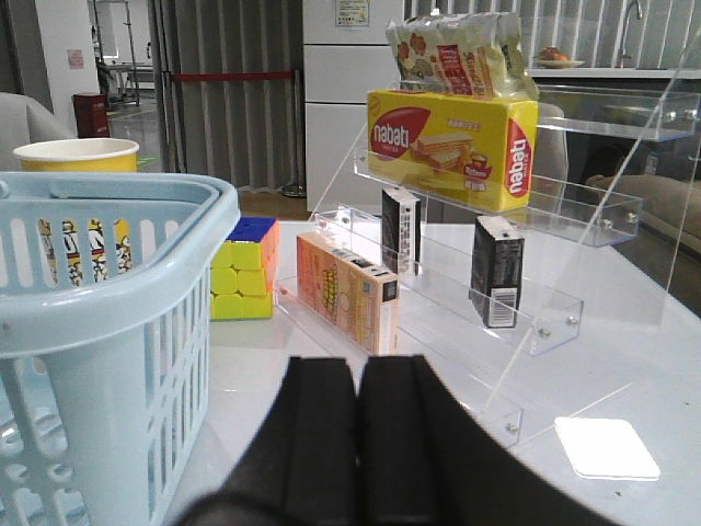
Where along the depth axis is the point at (76,144), counting from the camera (centimetres)? Number only. 61.0
Find the depth of the point at (432,335). In centimetres, please. Number only. 55.6
Ranking the point at (249,468) and the point at (31,240) by distance from the camera, which comes out farther? point at (31,240)
